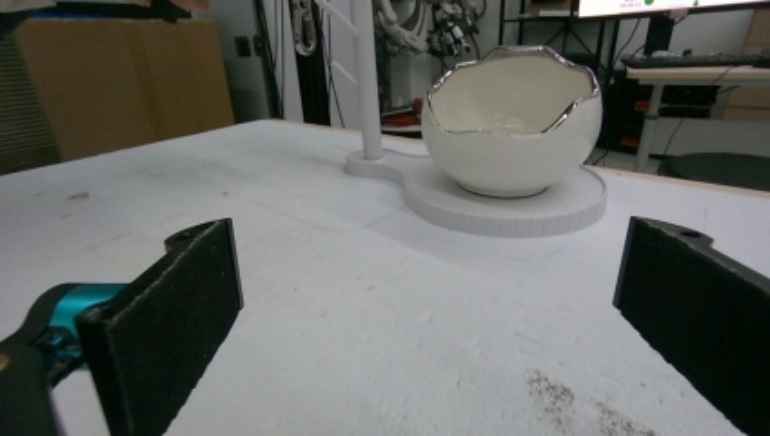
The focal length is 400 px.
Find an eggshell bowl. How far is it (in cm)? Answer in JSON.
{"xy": [511, 108], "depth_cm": 34.5}
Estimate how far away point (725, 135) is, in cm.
149.2
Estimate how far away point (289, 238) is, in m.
0.291
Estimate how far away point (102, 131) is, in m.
1.709
